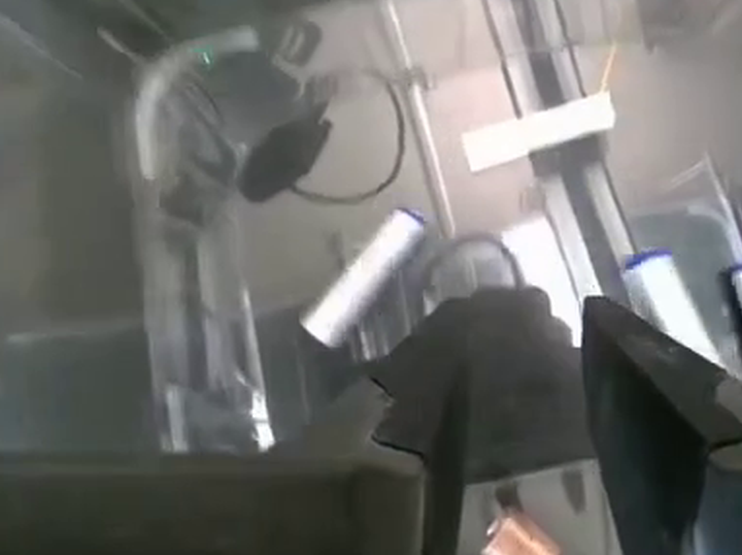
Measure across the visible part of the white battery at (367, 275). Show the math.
Actual size: about 4.6 cm
Edges: (316, 336), (419, 215)
Apparent size = sqrt((419 - 316)^2 + (336 - 215)^2) = 159 px
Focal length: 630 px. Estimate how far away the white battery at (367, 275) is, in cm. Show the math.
Depth = focal length * actual size / apparent size = 630 * 4.6 / 159 = 18.2 cm
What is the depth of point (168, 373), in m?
0.18
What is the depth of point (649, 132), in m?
0.19
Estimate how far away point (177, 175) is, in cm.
19.5
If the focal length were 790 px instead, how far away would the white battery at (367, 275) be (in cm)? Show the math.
Depth = focal length * actual size / apparent size = 790 * 4.6 / 159 = 22.9 cm
